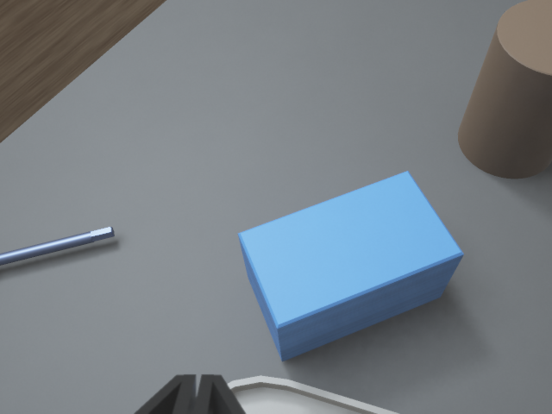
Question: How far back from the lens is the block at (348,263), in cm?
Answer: That's 19.6 cm.

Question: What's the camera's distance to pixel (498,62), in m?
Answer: Its depth is about 0.221 m.

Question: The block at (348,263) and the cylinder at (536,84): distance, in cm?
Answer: 10.5 cm or so.

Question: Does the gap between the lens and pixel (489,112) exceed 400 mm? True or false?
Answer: False.

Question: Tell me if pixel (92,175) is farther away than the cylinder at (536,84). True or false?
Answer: True.

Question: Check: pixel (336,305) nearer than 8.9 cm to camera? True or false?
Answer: False.

